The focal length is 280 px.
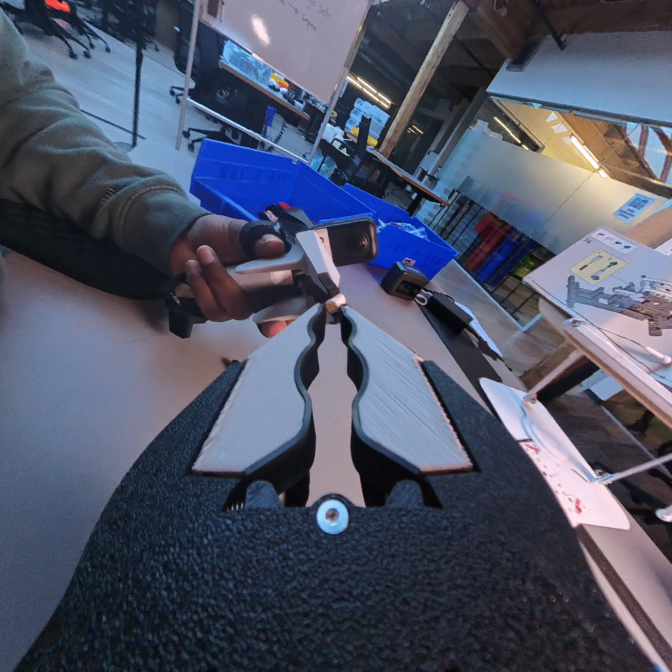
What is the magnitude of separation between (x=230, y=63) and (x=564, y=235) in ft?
13.733

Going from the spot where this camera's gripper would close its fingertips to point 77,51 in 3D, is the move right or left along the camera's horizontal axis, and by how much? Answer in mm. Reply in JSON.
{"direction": "left", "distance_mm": 2872}

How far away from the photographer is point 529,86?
13.509 feet

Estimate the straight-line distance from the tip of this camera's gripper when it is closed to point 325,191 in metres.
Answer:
0.571

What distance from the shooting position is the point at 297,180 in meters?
0.644

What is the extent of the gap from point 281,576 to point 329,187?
27.09 inches

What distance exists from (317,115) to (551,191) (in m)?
3.515

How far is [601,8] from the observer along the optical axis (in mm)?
3384

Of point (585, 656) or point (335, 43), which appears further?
point (335, 43)

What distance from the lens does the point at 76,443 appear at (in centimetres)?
17.3

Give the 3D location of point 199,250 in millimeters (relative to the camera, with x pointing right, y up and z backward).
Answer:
(-102, 64, -210)

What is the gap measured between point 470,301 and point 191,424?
4.019 metres

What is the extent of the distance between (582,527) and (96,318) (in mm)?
567

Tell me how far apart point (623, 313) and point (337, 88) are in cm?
246.2

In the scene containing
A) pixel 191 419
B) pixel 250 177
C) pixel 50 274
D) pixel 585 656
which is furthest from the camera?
pixel 250 177

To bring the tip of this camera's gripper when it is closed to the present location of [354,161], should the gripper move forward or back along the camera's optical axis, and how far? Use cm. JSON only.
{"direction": "forward", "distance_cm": 321.1}

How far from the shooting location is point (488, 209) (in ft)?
15.584

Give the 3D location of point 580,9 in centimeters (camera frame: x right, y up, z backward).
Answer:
(307.9, 411.1, -355.1)

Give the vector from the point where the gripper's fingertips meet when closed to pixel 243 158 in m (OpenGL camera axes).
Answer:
(-0.157, 0.289, -0.328)

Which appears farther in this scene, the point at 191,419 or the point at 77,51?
the point at 77,51

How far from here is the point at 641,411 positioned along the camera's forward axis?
10.080 ft

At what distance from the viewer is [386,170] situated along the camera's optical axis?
10.797 ft

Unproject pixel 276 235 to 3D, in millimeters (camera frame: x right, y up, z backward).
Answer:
(-43, 73, -204)

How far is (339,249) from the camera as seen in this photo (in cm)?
29.1

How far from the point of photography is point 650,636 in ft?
0.886

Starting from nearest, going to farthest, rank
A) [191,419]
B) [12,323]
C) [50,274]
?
[191,419], [12,323], [50,274]

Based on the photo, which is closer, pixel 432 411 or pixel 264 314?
pixel 432 411
